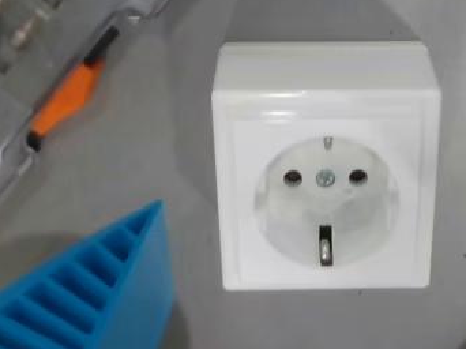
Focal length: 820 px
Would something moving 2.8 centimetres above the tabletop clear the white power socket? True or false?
False.
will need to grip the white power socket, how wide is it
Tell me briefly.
About 6.0 centimetres, judging by the image.
